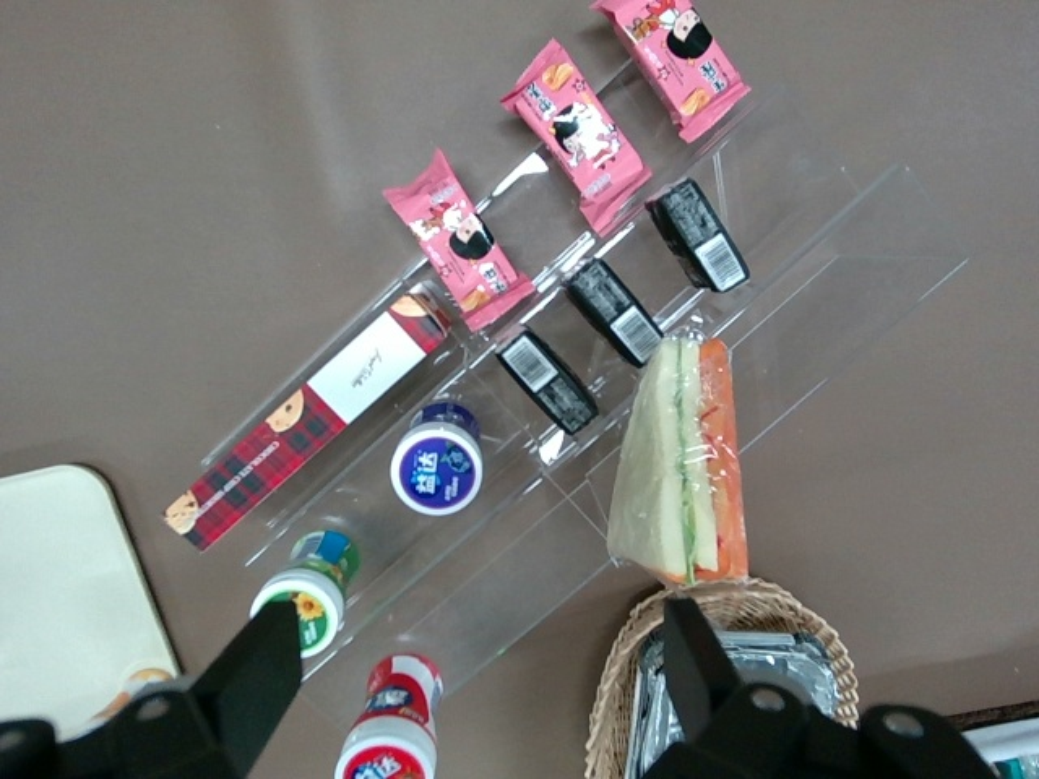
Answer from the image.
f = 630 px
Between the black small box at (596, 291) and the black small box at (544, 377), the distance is 62 mm.
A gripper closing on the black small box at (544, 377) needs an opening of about 31 mm.
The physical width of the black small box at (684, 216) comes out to 32 mm.
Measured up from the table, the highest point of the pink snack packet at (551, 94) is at 68 mm.
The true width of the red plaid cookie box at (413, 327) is 42 mm.
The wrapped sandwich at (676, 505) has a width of 69 mm.
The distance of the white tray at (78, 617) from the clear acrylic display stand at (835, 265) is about 747 mm.
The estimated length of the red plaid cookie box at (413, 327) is 244 mm.
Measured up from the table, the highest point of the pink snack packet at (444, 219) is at 68 mm.
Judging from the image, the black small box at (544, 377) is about 72 mm long.
